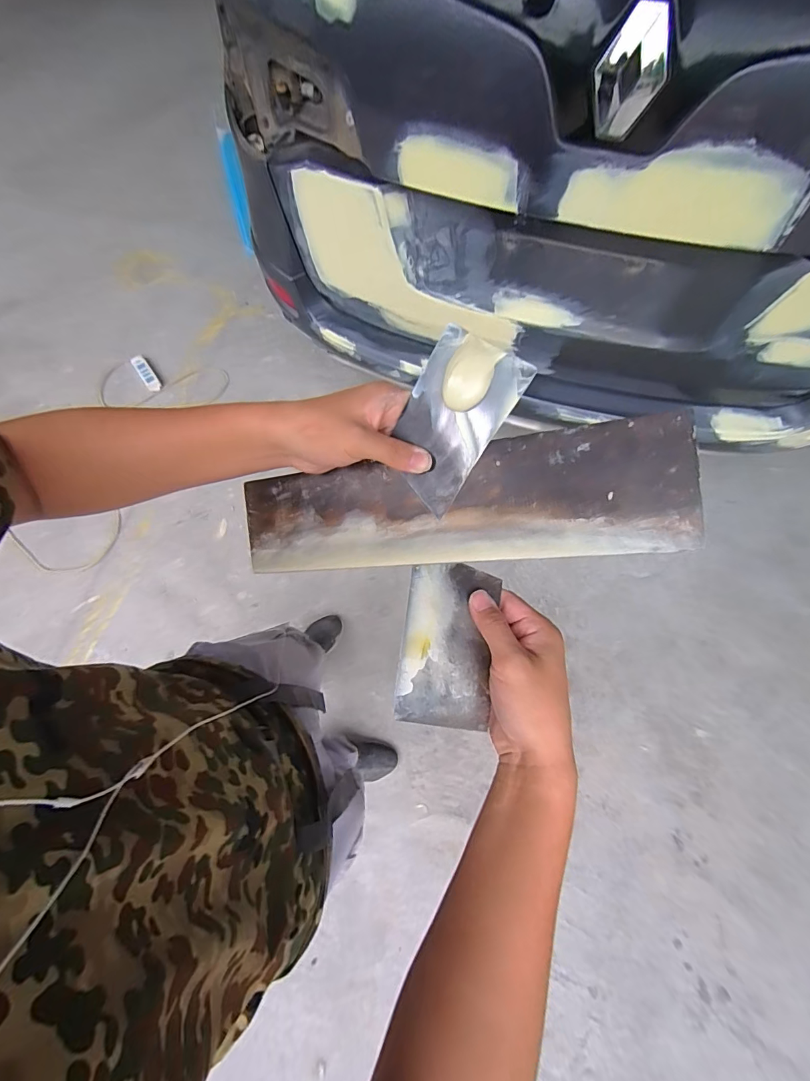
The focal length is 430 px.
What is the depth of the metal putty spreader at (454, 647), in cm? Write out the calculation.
Edges: (456, 564), (440, 727)
Physical size ~ 13.0 cm
Size in pixels = sqrt((456 - 440)**2 + (727 - 564)**2) = 164 px
Depth = focal length * physical size / size in pixels = 430 * 13.0 / 164 = 34.1 cm
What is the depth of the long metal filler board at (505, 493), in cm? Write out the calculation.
Edges: (247, 513), (700, 481)
Physical size ~ 36.1 cm
Size in pixels = sqrt((700 - 247)**2 + (513 - 481)**2) = 454 px
Depth = focal length * physical size / size in pixels = 430 * 36.1 / 454 = 34.2 cm
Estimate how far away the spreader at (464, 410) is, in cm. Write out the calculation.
Edges: (513, 352), (418, 498)
Physical size ~ 13.1 cm
Size in pixels = sqrt((513 - 418)**2 + (498 - 352)**2) = 174 px
Depth = focal length * physical size / size in pixels = 430 * 13.1 / 174 = 32.4 cm
